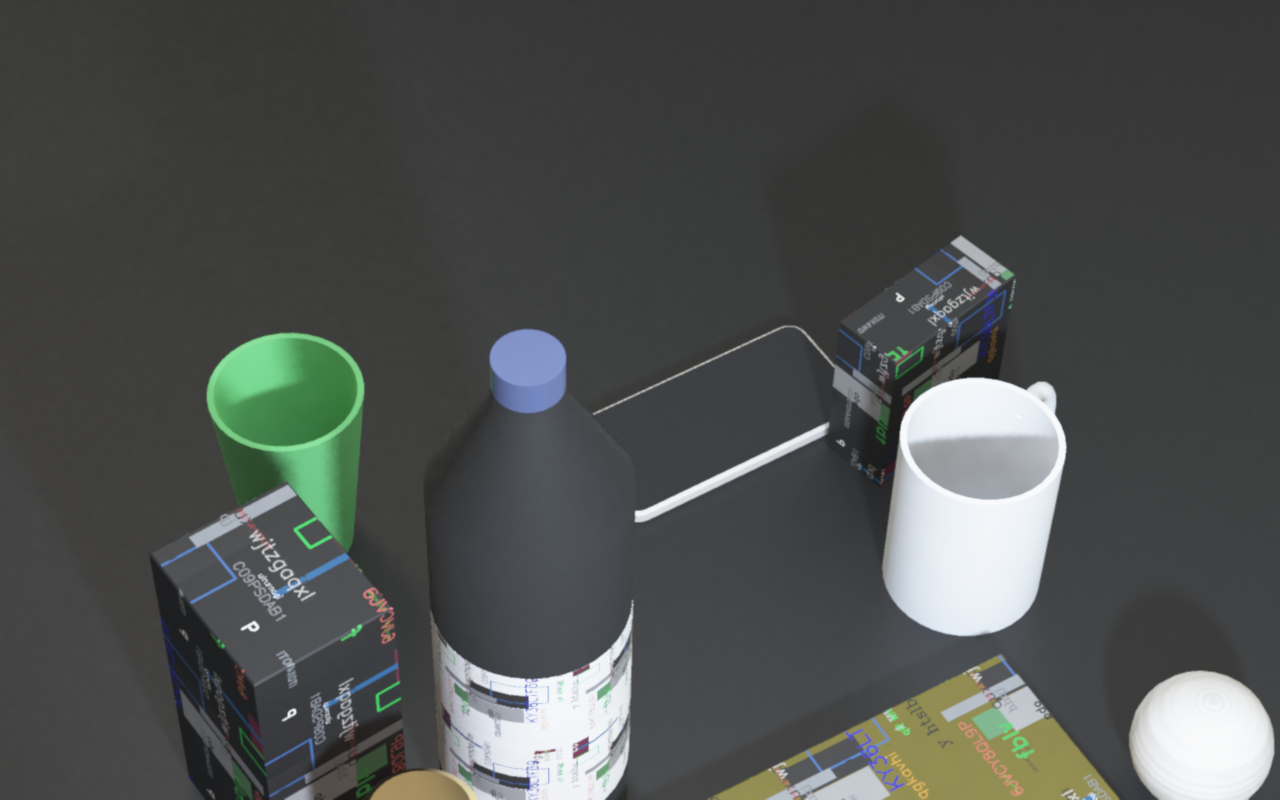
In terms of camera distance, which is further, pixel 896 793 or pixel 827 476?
pixel 827 476

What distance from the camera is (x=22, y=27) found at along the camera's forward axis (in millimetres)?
1721

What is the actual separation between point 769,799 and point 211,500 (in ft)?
1.111

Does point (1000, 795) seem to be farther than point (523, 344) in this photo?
Yes

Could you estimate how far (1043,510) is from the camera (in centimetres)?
138.9

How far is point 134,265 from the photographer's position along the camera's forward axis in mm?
1597

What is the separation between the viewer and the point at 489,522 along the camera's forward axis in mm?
1170

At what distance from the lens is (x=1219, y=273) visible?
1609 millimetres

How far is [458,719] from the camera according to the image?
1280mm

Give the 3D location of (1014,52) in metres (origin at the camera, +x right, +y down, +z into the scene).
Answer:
(0.222, -0.206, 1.723)

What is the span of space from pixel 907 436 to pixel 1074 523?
13.4cm

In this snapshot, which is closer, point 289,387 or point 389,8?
point 289,387

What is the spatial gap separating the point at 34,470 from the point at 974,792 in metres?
0.511

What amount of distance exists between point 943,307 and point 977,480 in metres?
0.090

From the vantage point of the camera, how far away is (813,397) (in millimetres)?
1533

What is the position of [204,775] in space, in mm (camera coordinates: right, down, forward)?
(-202, 174, 1351)

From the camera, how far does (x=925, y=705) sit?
1392mm
